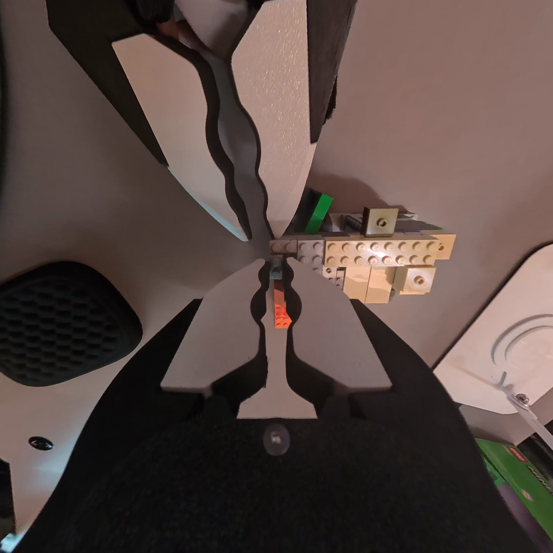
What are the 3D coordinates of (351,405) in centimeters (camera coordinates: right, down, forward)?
(2.0, 3.4, 6.1)

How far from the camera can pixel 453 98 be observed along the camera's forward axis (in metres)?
0.182

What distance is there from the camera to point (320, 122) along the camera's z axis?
0.297 feet

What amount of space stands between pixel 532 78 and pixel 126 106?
0.281 m

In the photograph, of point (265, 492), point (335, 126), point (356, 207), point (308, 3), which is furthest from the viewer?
point (356, 207)

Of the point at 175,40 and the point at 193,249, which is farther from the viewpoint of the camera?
the point at 193,249

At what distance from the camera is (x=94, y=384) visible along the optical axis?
1.008 ft

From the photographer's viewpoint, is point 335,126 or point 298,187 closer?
point 298,187

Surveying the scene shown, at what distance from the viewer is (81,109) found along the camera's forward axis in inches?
7.25

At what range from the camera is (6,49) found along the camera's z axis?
169 mm

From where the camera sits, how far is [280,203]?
0.375 ft

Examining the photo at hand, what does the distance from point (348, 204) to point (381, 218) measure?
8.9 centimetres

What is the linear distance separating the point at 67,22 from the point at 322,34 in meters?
0.082

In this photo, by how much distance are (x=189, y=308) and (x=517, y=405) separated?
1.349ft

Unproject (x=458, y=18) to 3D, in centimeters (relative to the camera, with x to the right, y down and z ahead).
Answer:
(12.8, -18.1, 16.3)

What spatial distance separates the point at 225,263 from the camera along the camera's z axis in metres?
0.239

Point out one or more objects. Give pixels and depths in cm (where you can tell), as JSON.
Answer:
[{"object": "long tan studded plate", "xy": [380, 253], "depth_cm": 13.5}, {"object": "orange brick", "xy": [282, 317]}]

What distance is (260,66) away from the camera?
7.9 centimetres
